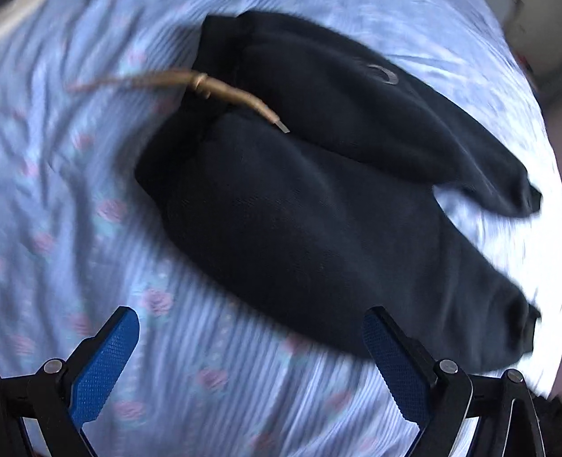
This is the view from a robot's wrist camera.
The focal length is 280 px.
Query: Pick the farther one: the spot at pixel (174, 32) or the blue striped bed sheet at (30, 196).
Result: the spot at pixel (174, 32)
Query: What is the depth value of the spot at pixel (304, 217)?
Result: 0.165 m
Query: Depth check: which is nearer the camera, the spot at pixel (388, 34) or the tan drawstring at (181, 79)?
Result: the tan drawstring at (181, 79)
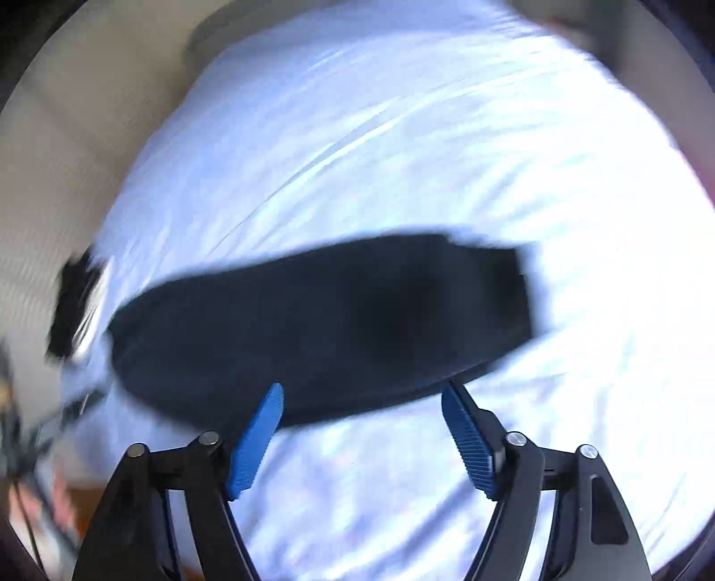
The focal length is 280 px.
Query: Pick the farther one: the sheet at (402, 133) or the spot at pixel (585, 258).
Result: the sheet at (402, 133)
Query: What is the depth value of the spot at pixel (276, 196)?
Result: 0.325 m
